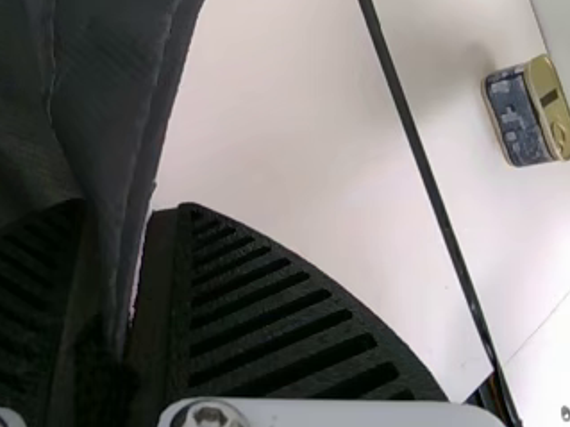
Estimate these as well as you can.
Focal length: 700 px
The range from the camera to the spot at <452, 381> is 22.9 in.
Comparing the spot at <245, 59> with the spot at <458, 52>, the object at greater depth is the spot at <458, 52>.
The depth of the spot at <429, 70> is 24.7 in.
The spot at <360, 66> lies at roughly 21.8 in from the camera.
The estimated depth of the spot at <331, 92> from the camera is 20.7 in.
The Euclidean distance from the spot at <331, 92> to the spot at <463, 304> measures 8.4 in.
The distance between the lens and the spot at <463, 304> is 23.9 in.
